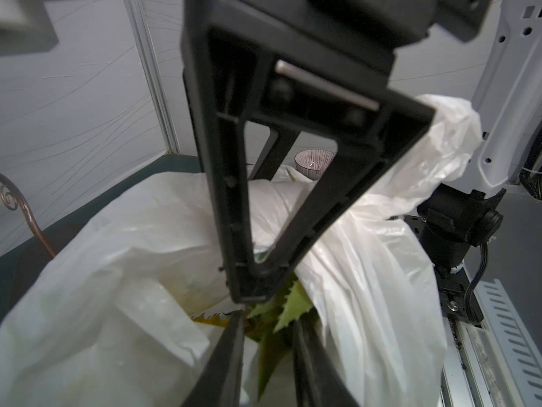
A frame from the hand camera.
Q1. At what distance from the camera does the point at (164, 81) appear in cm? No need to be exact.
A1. 70

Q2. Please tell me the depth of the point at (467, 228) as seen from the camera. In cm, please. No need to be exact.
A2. 29

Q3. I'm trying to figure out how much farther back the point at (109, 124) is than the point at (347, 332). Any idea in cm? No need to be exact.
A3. 52

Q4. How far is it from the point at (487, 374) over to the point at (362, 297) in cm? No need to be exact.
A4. 30

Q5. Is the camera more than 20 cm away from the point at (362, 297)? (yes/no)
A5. no

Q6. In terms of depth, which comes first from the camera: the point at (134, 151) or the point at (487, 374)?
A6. point at (487, 374)

